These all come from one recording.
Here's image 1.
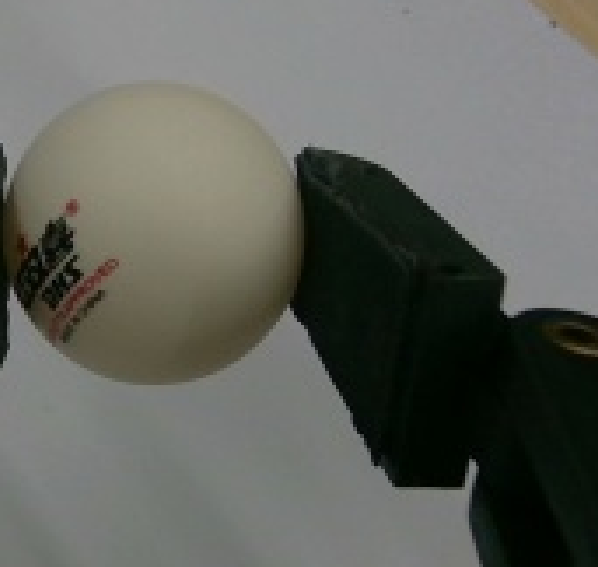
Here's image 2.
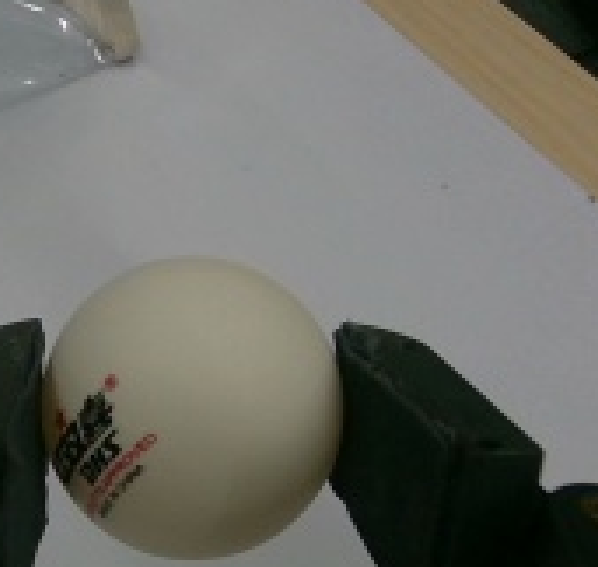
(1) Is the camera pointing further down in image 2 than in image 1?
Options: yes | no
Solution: no
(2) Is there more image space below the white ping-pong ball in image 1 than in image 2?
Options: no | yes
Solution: yes
